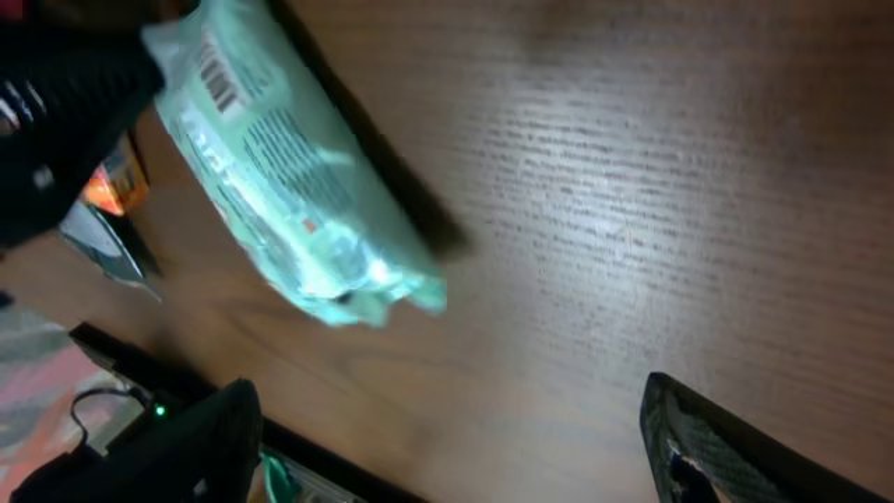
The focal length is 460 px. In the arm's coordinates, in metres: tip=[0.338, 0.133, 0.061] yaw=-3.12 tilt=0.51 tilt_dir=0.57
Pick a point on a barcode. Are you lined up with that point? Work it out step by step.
Barcode: at (221, 85)
Spot straight below the gripper: (543, 227)
Error right in the picture ≈ -0.104 m
Error up in the picture ≈ 0.036 m
Picture right, in the arm's axes = (cos(yaw), sin(yaw)) = (cos(-3.12), sin(-3.12)) = (-1.000, -0.022)
Picture up, in the arm's axes = (-sin(yaw), cos(yaw)) = (0.022, -1.000)
Move = error right × picture right + error up × picture up = -0.104 × (-1.000, -0.022) + 0.036 × (0.022, -1.000) = (0.105, -0.034) m
New position = tip + move = (0.338, 0.133) + (0.105, -0.034) = (0.443, 0.099) m
Length of the move = √(0.105² + (-0.034)²) = 0.110 m
Lined up (within 0.02 m)? 0.110 ≥ 0.02, so no
